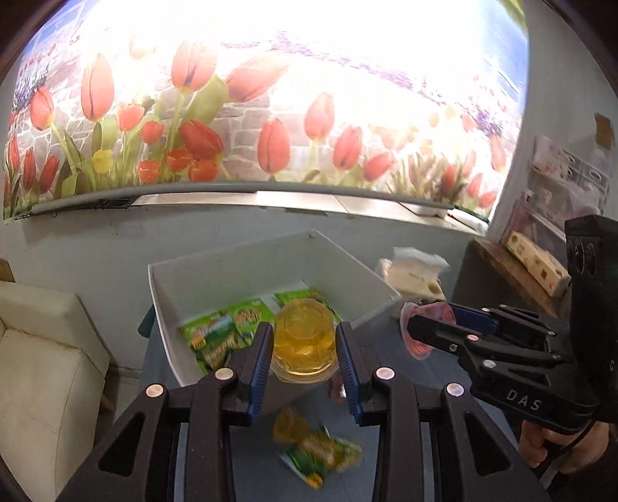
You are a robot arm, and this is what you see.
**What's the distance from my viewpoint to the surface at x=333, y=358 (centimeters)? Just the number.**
12.6

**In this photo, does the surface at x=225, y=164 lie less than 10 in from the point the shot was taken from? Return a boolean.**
false

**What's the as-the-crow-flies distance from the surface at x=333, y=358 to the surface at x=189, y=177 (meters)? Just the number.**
0.392

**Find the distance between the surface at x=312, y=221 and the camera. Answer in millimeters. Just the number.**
505

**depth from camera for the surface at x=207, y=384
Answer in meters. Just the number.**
0.072

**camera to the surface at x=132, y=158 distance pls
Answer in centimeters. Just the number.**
30.8

